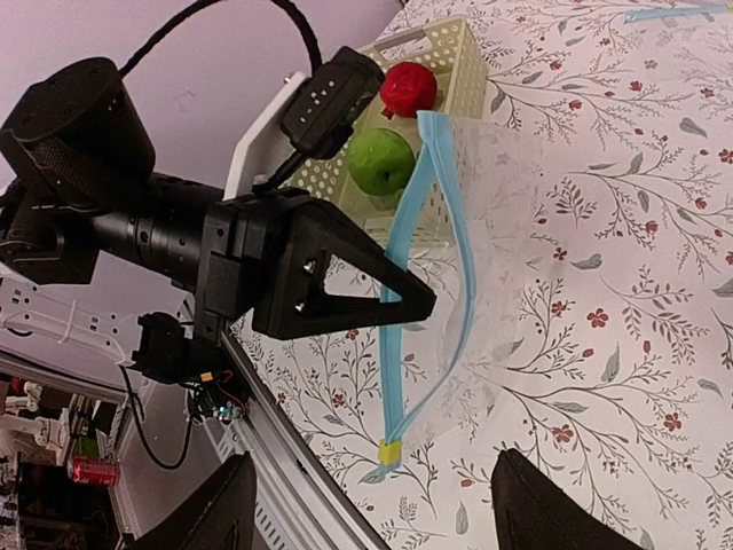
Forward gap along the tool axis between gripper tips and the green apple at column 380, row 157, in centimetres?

35.7 cm.

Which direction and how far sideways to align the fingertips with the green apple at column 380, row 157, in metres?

0.014 m right.

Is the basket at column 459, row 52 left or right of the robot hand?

Right.

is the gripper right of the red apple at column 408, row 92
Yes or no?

No.

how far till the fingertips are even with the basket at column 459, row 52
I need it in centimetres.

37.4 cm.

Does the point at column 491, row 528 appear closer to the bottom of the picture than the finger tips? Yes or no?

Yes.

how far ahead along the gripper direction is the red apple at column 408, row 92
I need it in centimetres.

43.1 cm.

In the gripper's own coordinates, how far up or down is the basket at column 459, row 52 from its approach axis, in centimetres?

14.7 cm up.

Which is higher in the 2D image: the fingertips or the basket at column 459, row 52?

The basket at column 459, row 52.

